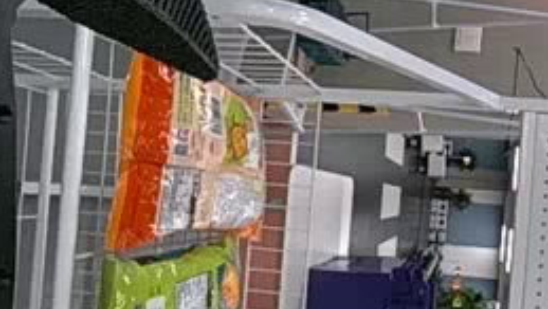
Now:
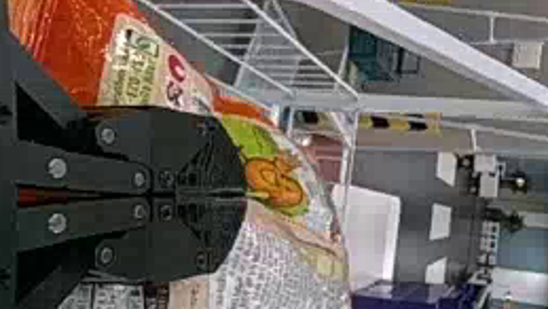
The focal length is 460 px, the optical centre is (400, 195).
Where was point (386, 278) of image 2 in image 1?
[342, 254]
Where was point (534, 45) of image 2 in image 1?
[474, 30]
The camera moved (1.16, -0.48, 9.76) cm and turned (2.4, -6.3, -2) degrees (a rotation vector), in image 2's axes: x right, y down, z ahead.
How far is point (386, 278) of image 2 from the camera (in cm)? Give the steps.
Same point in image 1: (342, 254)
Lens distortion: small
Corrected for the turn = (342, 254) rotated by (-2.4, 6.3, 2) degrees = (390, 272)
Shift in y = 272 - 278 = -6 px, too small to triangulate
Depth by eye ≈ 148.0 cm
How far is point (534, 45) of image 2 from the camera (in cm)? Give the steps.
Same point in image 1: (474, 30)
Lens distortion: small
Corrected for the turn = (474, 30) rotated by (-2.4, 6.3, 2) degrees = (531, 51)
Shift in y = 51 - 45 = 6 px, too small to triangulate
Depth by eye ≈ 203.3 cm
